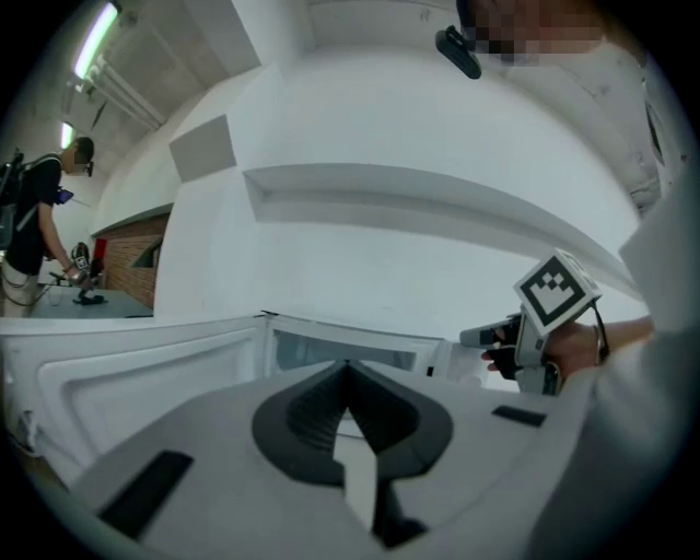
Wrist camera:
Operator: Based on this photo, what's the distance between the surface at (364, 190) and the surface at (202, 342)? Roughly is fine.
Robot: Estimated: 659 mm.
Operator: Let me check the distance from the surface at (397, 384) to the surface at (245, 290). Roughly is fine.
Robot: About 712 mm, straight-line.
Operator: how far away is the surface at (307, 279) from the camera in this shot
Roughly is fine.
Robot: 596 mm, roughly.
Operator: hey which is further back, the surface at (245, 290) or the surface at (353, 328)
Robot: The surface at (245, 290) is more distant.
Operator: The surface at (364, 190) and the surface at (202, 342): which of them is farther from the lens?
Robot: My answer is the surface at (364, 190).
